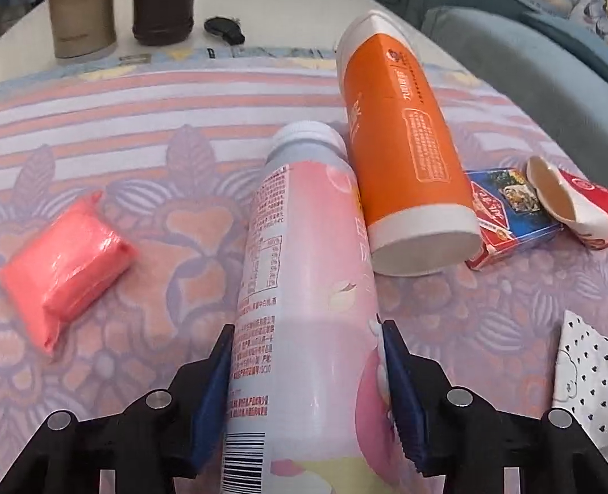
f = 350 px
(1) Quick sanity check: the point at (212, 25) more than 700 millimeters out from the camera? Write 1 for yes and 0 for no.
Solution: 0
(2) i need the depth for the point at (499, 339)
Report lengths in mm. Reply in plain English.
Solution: Somewhere near 152 millimeters.
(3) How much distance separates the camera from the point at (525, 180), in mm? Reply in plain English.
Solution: Around 216 millimeters.
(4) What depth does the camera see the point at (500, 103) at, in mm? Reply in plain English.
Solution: Somewhere near 328 millimeters.
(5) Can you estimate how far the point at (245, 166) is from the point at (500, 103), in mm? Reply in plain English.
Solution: They're about 313 millimeters apart.
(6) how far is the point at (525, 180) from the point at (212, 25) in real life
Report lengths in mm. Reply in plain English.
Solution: Just about 342 millimeters.
